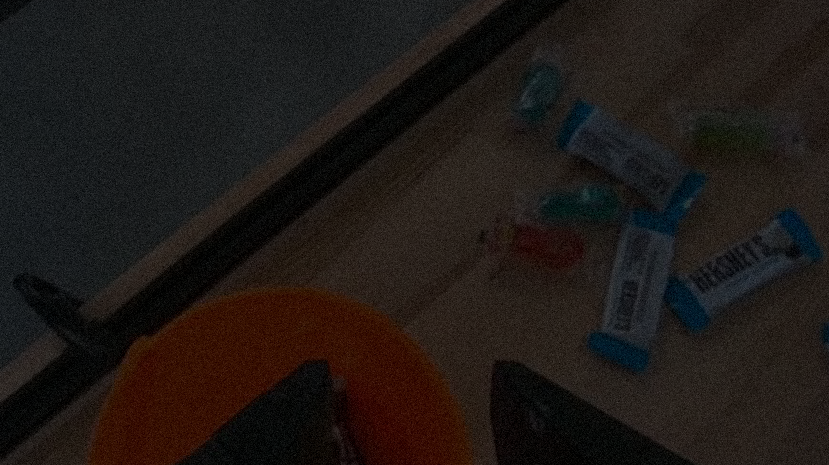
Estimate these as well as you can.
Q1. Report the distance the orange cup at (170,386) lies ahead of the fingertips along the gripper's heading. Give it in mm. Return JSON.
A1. {"estimate_mm": 139}

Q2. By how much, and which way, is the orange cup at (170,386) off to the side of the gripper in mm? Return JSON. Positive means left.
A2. {"left_mm": 94}

